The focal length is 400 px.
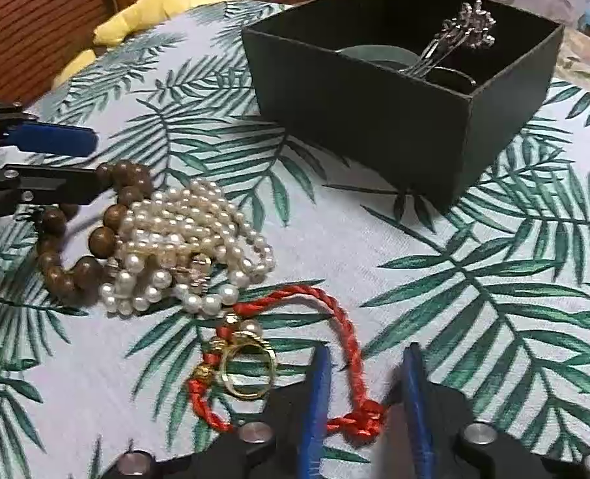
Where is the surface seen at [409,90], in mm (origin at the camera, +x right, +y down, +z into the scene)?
(40, -55, 135)

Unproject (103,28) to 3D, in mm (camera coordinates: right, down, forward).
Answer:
(-361, -375, 595)

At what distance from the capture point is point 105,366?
14.3 centimetres

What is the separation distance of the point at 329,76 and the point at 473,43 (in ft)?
0.23

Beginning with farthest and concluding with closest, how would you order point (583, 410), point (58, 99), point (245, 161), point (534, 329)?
point (58, 99)
point (245, 161)
point (534, 329)
point (583, 410)

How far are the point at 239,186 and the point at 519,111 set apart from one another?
0.467 feet

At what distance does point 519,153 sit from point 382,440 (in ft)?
0.51

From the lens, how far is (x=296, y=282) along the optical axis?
152 millimetres

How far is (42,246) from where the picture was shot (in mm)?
179

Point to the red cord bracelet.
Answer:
[348, 340]

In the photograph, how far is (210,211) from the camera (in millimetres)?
173

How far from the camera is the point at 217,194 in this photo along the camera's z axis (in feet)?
0.59

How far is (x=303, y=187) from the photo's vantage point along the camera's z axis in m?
0.18

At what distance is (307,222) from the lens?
6.71 inches

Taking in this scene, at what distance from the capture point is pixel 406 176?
16.8 cm

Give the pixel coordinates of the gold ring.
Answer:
(248, 368)

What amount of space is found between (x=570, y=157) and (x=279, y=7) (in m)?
0.32

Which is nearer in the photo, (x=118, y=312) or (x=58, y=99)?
(x=118, y=312)
